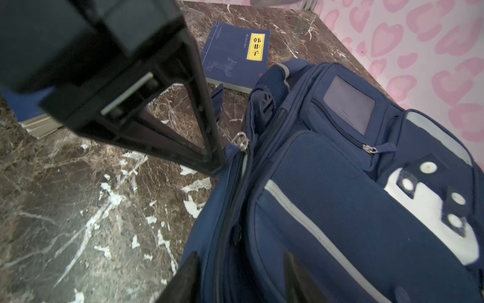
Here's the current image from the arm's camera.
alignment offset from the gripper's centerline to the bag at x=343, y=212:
right: 0.097 m, then down: 0.030 m
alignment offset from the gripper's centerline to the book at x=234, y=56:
left: 0.007 m, then up: 0.095 m
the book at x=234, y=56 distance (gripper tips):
0.333 m
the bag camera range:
0.157 m
